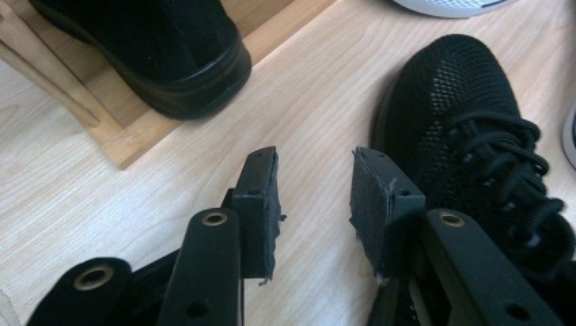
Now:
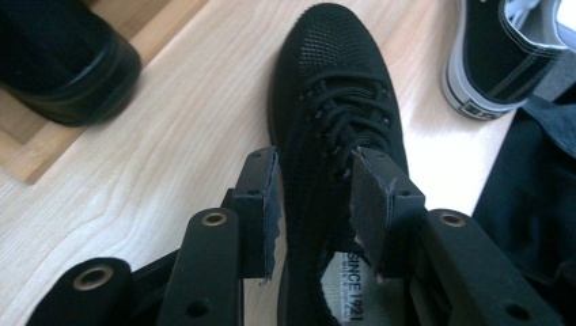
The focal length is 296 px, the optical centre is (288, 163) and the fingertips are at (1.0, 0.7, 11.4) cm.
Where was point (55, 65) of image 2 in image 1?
[187, 56]
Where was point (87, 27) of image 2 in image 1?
[222, 23]
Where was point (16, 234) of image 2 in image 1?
[101, 218]
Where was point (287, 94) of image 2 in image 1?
[411, 126]
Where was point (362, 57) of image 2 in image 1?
[503, 100]
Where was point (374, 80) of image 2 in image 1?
[526, 128]
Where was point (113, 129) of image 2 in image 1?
[209, 128]
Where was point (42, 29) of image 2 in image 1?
[188, 18]
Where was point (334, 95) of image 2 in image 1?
[486, 139]
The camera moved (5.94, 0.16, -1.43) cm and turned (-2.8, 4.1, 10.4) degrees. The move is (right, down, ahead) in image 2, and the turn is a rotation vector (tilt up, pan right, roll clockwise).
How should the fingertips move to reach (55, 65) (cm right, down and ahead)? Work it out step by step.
Same point in image 1: (187, 56)
Lens distortion: small
With the camera's turn undone = (187, 56) rotated by (2.8, -4.1, -10.4) degrees = (141, 59)
Shift in x = 141 - 55 = 86 px
Pixels from centre = 141 - 288 = -147 px
Depth = (focal length * move right - pixels from centre * move ahead) / shift = (296 * 5.94 - (-147) * (-1.43)) / 86 = (1758.24 - 210.21) / 86 = 1548.03 / 86 = 18.0 cm
Right of the camera = (x - centre x) * depth / focal length = (55 - 288) * 18.0 / 296 = -14.2 cm
Down from the camera = (y - centre y) * depth / focal length = (65 - 163) * 18.0 / 296 = -6.0 cm
From the fingertips = (right, down, depth) - fingertips = (-14.2, -6.0, 18.0) - (1.0, 0.7, 11.4) = (-15.2, -6.7, 6.6) cm
Would closing now pinch that exact spot? no
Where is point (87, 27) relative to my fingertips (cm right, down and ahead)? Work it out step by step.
Same point in image 1: (222, 23)
Lens distortion: small
With the camera's turn undone = (222, 23) rotated by (2.8, -4.1, -10.4) degrees = (171, 19)
Shift in x = 171 - 87 = 84 px
Pixels from centre = 171 - 288 = -117 px
Depth = (focal length * move right - pixels from centre * move ahead) / shift = (296 * 5.94 - (-117) * (-1.43)) / 84 = (1758.24 - 167.31) / 84 = 1590.93 / 84 = 18.9 cm
Right of the camera ~ -13.0 cm
Down from the camera ~ -8.8 cm
From the fingertips = (right, down, depth) - fingertips = (-13.0, -8.8, 18.9) - (1.0, 0.7, 11.4) = (-14.0, -9.5, 7.5) cm
Would closing now pinch that exact spot? no
